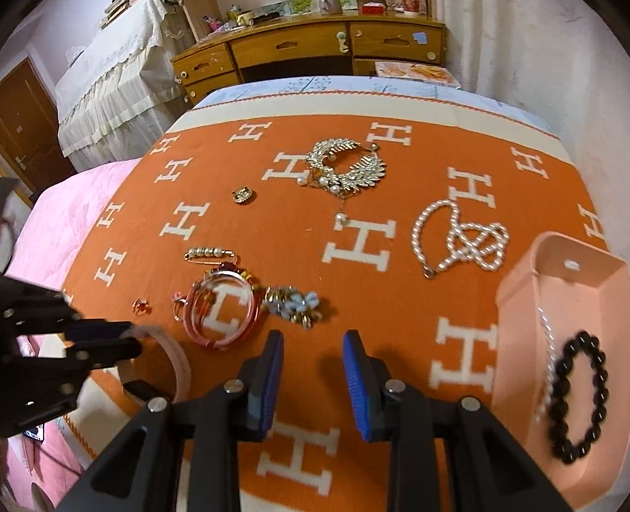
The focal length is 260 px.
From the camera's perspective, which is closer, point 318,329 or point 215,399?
point 215,399

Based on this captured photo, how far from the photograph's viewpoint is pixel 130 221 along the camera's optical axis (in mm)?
257

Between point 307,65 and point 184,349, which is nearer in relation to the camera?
point 184,349

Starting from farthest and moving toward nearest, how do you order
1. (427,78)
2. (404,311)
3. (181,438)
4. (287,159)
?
(427,78)
(287,159)
(404,311)
(181,438)

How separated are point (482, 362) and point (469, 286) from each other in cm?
5.3

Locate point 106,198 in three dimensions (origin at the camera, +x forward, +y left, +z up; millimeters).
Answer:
(550, 606, 178)

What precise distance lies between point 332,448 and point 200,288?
148 millimetres

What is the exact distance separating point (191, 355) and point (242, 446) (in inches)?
2.93

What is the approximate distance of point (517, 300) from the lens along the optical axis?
0.373 feet

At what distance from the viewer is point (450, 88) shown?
1.026 ft

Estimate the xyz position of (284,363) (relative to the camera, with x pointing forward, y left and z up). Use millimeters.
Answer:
(148, 19, -66)

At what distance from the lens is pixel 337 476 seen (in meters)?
0.106

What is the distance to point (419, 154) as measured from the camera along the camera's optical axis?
0.226 metres

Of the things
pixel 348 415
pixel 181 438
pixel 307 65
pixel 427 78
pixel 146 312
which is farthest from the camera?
pixel 307 65

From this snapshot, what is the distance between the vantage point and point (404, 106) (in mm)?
283

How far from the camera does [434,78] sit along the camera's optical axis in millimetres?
554

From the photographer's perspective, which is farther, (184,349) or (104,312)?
(104,312)

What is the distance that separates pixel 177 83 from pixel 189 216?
1.287 metres

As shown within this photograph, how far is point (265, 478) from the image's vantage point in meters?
0.109

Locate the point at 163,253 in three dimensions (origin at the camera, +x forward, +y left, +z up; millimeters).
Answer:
(215, 145, 4)

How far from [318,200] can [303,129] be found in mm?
125

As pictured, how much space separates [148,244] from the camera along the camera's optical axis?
22.7cm

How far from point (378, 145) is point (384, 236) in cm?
11.7
